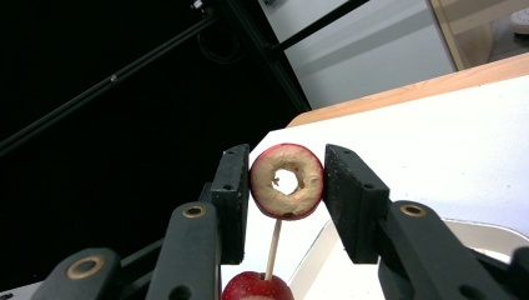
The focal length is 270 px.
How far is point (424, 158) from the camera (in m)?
0.273
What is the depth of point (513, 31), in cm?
158.9
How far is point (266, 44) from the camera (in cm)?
128.7
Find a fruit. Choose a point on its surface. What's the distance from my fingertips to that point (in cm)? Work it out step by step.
Where the fingertips would meet: pixel (285, 165), depth ~ 11.2 cm
Fruit: pixel (287, 156), depth ~ 8.3 cm
Ahead = object depth - fingertip depth = 8.3 - 11.2 = -2.9 cm
Right of the fingertips ~ -0.2 cm
Down from the fingertips ~ -0.4 cm
Distance = sqrt(ahead**2 + right**2 + down**2) = sqrt((-2.9)**2 + (-0.2)**2 + (-0.4)**2) = 2.9 cm
